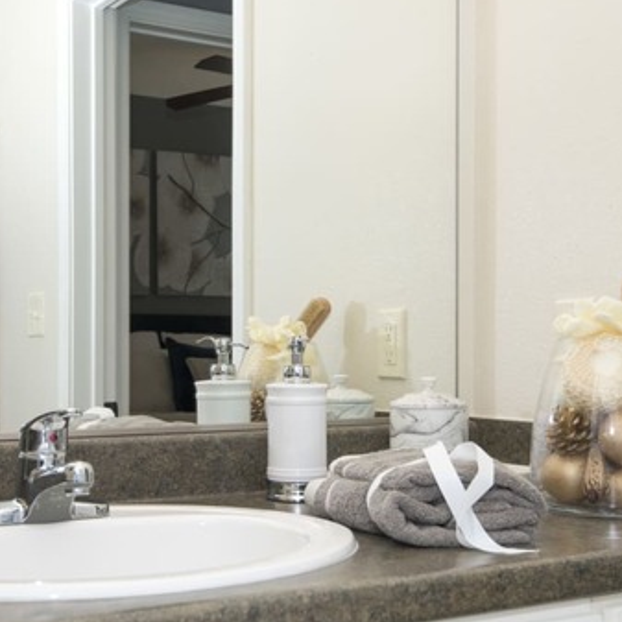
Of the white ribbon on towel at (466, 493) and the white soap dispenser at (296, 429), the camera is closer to the white ribbon on towel.
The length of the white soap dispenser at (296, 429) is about 0.18 m.
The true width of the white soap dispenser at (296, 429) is 0.07 m.
